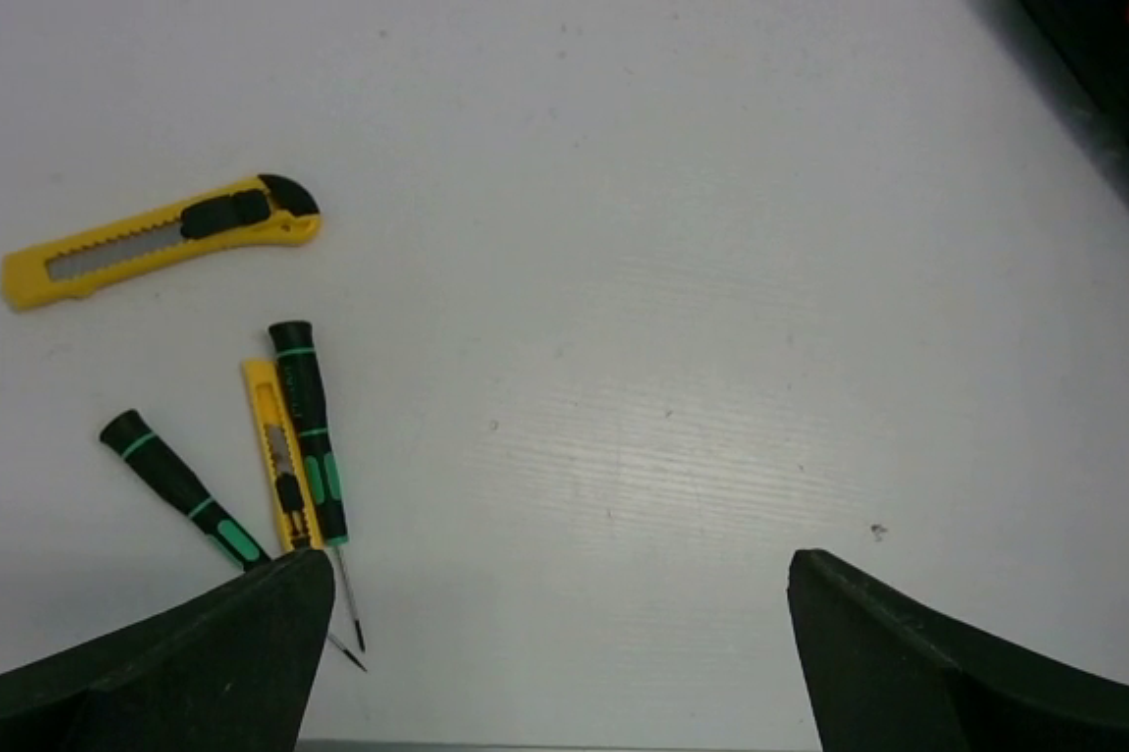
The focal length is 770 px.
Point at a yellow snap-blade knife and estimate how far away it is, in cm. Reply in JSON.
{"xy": [258, 211], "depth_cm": 31.9}
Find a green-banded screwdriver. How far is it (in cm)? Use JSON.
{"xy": [293, 334], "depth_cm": 31.9}
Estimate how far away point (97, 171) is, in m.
0.317
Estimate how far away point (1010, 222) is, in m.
0.426
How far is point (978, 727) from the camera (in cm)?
7.8
